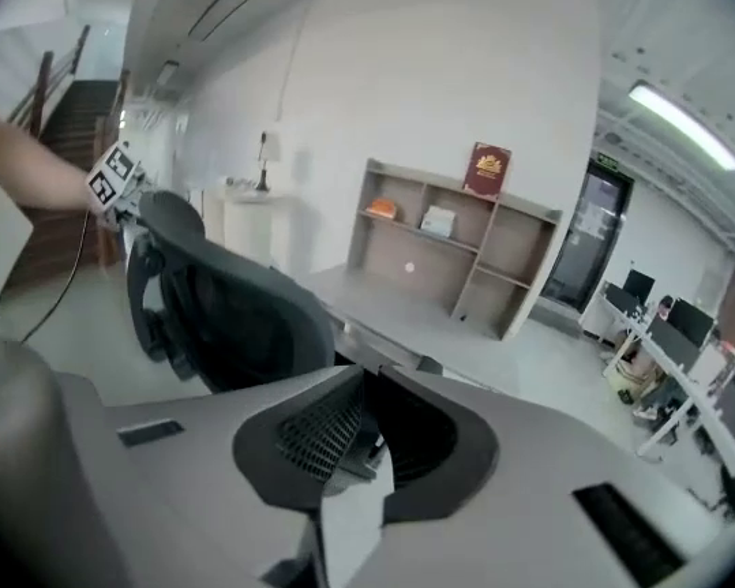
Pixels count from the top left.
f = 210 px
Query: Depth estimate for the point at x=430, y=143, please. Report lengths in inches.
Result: That's 32 inches.
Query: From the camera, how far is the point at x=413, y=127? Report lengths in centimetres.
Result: Approximately 82 centimetres.
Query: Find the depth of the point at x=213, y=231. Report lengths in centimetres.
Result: About 141 centimetres from the camera.
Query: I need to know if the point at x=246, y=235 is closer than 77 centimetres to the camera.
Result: No.
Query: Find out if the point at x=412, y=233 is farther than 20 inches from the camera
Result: Yes.
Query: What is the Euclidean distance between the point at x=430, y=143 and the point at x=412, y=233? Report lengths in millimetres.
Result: Just about 464 millimetres.
